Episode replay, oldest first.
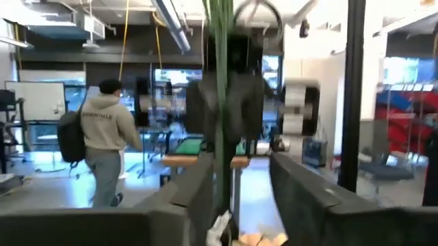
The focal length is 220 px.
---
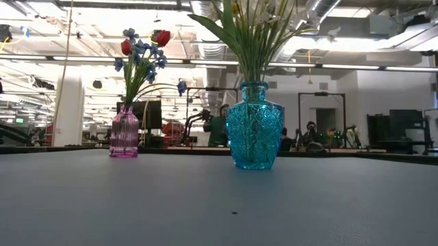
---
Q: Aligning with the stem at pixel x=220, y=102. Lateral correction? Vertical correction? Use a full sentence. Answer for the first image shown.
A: To aim the arm at the stem at pixel x=220, y=102, jog it 0.4 in to the left and 0.3 in up.
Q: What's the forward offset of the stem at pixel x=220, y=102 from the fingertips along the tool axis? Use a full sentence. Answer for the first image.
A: The gripper's remaining advance to be level with the stem at pixel x=220, y=102 is 3.7 in.
